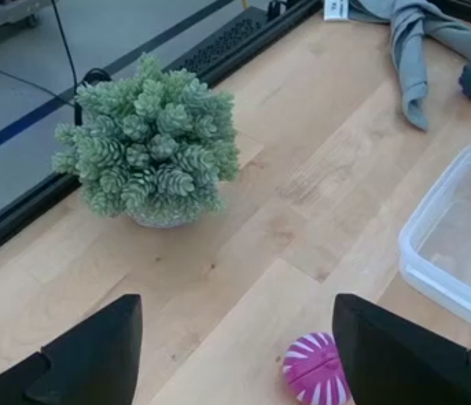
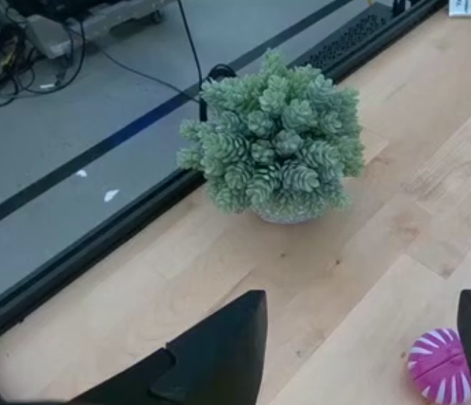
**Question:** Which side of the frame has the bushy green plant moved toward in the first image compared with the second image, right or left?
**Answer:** left

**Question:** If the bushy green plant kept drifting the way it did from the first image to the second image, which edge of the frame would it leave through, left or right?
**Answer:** right

